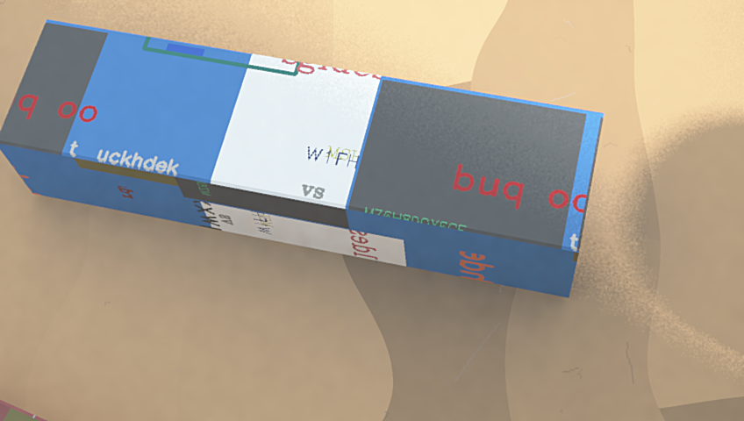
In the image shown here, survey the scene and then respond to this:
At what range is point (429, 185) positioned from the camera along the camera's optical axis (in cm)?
34.9

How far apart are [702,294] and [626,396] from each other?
4.1 centimetres

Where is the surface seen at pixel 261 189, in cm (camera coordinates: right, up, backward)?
(-3.3, 0.6, -35.2)

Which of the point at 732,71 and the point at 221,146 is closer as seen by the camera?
the point at 221,146

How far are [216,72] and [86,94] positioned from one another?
4.1cm

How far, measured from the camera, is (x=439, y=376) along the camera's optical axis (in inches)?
14.26

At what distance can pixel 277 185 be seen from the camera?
352mm

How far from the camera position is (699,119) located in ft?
1.291

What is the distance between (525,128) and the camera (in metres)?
0.354

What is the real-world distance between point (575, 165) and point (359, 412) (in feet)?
0.321

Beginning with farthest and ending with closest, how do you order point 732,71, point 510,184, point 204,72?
point 732,71
point 204,72
point 510,184

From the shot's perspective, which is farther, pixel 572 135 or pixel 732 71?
pixel 732 71

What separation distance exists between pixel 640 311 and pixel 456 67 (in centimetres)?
10.5

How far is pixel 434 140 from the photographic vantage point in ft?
1.164

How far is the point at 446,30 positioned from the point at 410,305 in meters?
0.103

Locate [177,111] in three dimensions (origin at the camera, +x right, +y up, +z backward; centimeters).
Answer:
(-5.9, 3.0, -36.5)

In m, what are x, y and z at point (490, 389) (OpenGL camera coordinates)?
(0.036, -0.054, -0.359)

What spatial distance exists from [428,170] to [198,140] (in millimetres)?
70

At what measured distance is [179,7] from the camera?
427mm

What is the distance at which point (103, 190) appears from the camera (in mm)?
380

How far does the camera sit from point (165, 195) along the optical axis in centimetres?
37.1

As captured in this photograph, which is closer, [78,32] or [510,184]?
[510,184]

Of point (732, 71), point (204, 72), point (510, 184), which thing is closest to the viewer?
point (510, 184)
